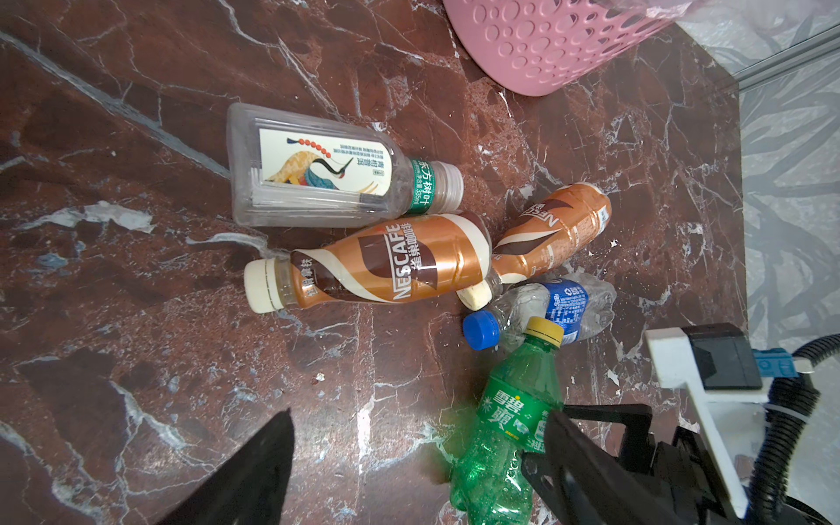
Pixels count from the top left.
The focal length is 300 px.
<question>Which direction, left or right, is a sideways-moving arm going if it passes over the crane-label bottle @ [317, 172] before the blue-labelled bottle @ [563, 304]?</question>
<answer>Right.</answer>
<question>If someone said the crane-label bottle @ [317, 172] is nearer the camera than the blue-labelled bottle @ [563, 304], would they be right or wrong?</question>
<answer>Right.</answer>
<question>If the blue-labelled bottle @ [563, 304] were in the middle of the frame, which direction, right or left, would the camera turn to put the NESCAFE bottle @ [385, 263] there instead?</question>
<answer>Left.</answer>
<question>Flicking between left and right images of a stereo camera here, which would appear to jump more: the blue-labelled bottle @ [563, 304] or the crane-label bottle @ [317, 172]?</question>
<answer>The crane-label bottle.</answer>
<question>With scissors working up from the picture's bottom, which of the blue-labelled bottle @ [563, 304] or the crane-label bottle @ [317, 172] do they reach first?</question>
<answer>The blue-labelled bottle.</answer>
